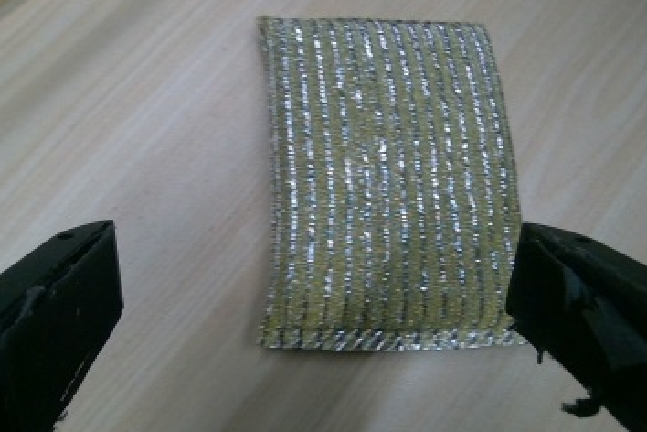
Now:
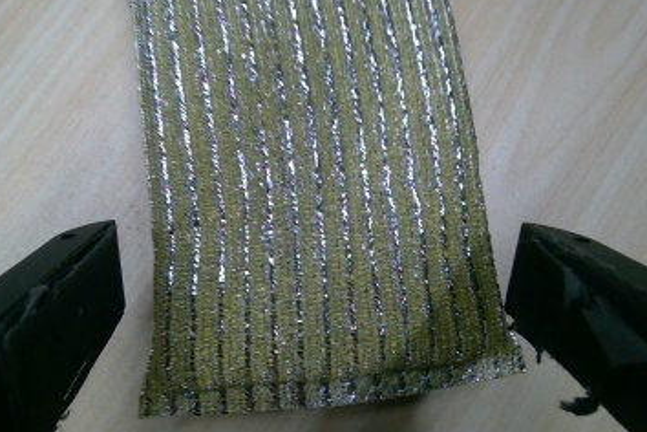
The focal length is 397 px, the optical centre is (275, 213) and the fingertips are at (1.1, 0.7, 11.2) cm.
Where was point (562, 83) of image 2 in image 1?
[576, 134]
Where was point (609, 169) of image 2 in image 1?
[613, 200]
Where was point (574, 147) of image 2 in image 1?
[586, 181]
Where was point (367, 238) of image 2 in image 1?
[435, 226]
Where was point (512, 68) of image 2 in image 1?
[539, 120]
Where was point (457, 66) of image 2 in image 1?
[503, 113]
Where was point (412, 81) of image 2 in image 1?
[470, 120]
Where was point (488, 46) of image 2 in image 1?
[522, 102]
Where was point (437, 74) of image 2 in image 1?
[489, 117]
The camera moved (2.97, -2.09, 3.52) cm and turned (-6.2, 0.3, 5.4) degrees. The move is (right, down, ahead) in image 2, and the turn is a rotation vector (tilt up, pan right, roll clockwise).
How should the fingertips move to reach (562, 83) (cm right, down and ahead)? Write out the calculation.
Match in image 1: (576, 134)
Lens distortion: small
Corrected for the turn = (576, 134) rotated by (6.2, -0.3, -5.4) degrees = (571, 60)
Parallax in y = 60 - 83 = -23 px
Pixels from centre = 60 - 213 = -153 px
Depth = (focal length * move down - pixels from centre * move ahead) / parallax = (397 * (-2.09) - (-153) * 3.52) / (-23) = (-829.73 - (-538.56)) / (-23) = -291.17 / (-23) = 12.7 cm
Right of the camera = (x - centre x) * depth / focal length = (562 - 275) * 12.7 / 397 = 9.2 cm
Down from the camera = (y - centre y) * depth / focal length = (83 - 213) * 12.7 / 397 = -4.2 cm
From the fingertips = (right, down, depth) - fingertips = (9.2, -4.2, 12.7) - (1.1, 0.7, 11.2) = (8.1, -4.9, 1.5) cm
Between the fingers? no
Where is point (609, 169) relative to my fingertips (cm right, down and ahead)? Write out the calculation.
Match in image 1: (613, 200)
Lens distortion: small
Corrected for the turn = (613, 200) rotated by (6.2, -0.3, -5.4) degrees = (609, 125)
Parallax in y = 125 - 169 = -44 px
Pixels from centre = 125 - 213 = -88 px
Depth = (focal length * move down - pixels from centre * move ahead) / parallax = (397 * (-2.09) - (-88) * 3.52) / (-44) = (-829.73 - (-309.76)) / (-44) = -519.97 / (-44) = 11.8 cm
Right of the camera = (x - centre x) * depth / focal length = (609 - 275) * 11.8 / 397 = 9.9 cm
Down from the camera = (y - centre y) * depth / focal length = (169 - 213) * 11.8 / 397 = -1.3 cm
From the fingertips = (right, down, depth) - fingertips = (9.9, -1.3, 11.8) - (1.1, 0.7, 11.2) = (8.8, -2.0, 0.6) cm
Between the fingers? no
